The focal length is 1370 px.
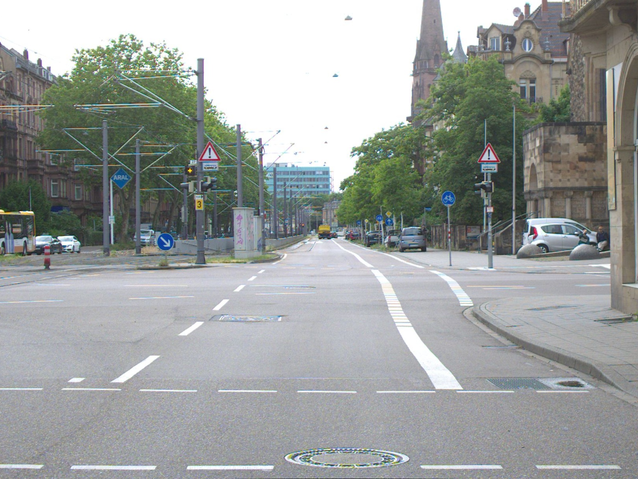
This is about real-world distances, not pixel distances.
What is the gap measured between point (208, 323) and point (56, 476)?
43.8 feet

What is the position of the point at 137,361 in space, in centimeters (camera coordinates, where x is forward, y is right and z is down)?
(1508, -200, 134)

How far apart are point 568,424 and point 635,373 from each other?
319 centimetres

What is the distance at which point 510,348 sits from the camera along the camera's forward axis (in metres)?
18.2

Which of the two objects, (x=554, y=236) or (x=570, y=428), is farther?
(x=554, y=236)

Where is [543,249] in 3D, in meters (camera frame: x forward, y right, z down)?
(62.05, 10.21, 0.45)

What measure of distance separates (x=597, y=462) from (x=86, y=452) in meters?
3.29

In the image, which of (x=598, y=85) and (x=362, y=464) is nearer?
(x=362, y=464)

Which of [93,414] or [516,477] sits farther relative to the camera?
[93,414]

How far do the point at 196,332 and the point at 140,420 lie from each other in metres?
9.07

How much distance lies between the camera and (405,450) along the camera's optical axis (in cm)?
891

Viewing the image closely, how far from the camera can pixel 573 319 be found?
824 inches

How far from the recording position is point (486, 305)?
2594 cm

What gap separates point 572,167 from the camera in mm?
71717

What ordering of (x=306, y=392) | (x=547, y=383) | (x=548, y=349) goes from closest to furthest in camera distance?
1. (x=306, y=392)
2. (x=547, y=383)
3. (x=548, y=349)

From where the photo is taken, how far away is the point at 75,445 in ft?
30.0

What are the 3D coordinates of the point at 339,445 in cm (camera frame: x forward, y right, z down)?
(924, 14, 138)

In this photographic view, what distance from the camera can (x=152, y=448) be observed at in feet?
29.9

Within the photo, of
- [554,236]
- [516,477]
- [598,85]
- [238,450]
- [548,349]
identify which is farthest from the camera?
[598,85]

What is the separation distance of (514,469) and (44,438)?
323 cm

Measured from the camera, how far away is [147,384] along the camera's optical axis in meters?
12.9

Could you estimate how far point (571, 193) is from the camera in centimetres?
7214

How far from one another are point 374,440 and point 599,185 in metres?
64.0
